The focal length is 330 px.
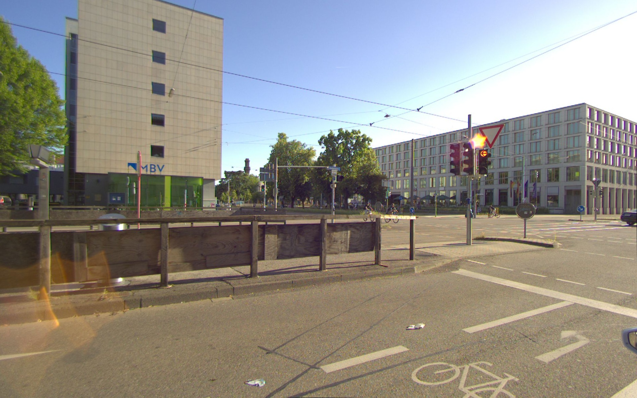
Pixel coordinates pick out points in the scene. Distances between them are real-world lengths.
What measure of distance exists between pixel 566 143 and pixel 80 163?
88309 mm

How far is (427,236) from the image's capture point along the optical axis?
13943mm

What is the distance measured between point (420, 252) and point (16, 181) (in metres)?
70.6

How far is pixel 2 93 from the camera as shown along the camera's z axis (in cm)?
2197

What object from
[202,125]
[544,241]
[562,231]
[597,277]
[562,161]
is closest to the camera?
[597,277]

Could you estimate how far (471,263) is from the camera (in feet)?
26.3

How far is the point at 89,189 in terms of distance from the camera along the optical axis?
108 ft

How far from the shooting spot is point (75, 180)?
142ft

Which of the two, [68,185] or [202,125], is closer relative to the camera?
[202,125]

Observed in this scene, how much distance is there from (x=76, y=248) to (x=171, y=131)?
3559cm

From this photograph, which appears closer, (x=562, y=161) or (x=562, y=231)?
(x=562, y=231)

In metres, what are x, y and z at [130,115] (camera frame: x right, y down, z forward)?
(-20.06, -8.71, 34.42)

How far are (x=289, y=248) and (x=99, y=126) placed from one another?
3558cm

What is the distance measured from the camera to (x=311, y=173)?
71160 millimetres

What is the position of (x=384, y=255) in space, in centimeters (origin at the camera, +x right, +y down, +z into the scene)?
(160, 132, 825)

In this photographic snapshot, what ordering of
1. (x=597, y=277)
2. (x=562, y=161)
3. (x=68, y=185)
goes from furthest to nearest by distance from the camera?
(x=562, y=161), (x=68, y=185), (x=597, y=277)

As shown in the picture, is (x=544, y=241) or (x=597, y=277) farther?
(x=544, y=241)

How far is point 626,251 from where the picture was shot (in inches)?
405

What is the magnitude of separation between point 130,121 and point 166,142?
3.89 metres

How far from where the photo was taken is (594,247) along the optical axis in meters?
11.1

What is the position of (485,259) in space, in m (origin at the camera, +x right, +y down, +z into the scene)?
(4.23, 1.44, 8.40)

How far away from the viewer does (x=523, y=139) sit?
80.0 m

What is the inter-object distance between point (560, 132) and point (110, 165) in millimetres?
85753
